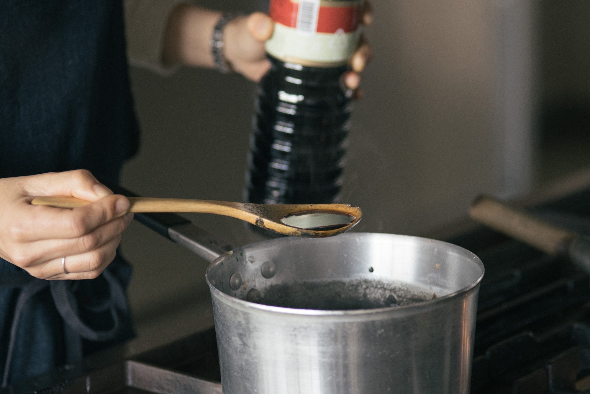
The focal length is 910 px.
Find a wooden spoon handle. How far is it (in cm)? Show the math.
Pixel: (137, 203)
Edge pixels: (30, 201), (223, 206)
Size in pixels = sqrt((223 - 30)^2 + (206 - 201)^2) = 193 px
Real size ≈ 13.8 cm
Distance from the camera = focal length * real size / size in pixels = 910 * 13.8 / 193 = 65.1 cm
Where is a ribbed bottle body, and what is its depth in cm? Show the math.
Pixel: (298, 135)
Edge pixels: (286, 202), (310, 66)
Size in pixels = sqrt((310 - 286)^2 + (202 - 66)^2) = 138 px
Real size ≈ 14.5 cm
Distance from the camera = focal length * real size / size in pixels = 910 * 14.5 / 138 = 95.6 cm
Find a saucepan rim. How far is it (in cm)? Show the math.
Pixel: (342, 312)
Edge pixels: (212, 291), (481, 277)
Size in pixels = sqrt((481 - 212)^2 + (291 - 277)^2) = 269 px
Real size ≈ 16.9 cm
Distance from the camera = focal length * real size / size in pixels = 910 * 16.9 / 269 = 57.2 cm
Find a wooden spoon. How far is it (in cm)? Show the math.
Pixel: (247, 212)
Edge pixels: (35, 198), (358, 219)
Size in pixels = sqrt((358 - 35)^2 + (219 - 198)^2) = 324 px
Real size ≈ 24.1 cm
Distance from the camera = focal length * real size / size in pixels = 910 * 24.1 / 324 = 67.7 cm
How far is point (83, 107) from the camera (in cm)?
88.4
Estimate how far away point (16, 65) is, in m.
0.825
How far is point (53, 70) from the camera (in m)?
0.855
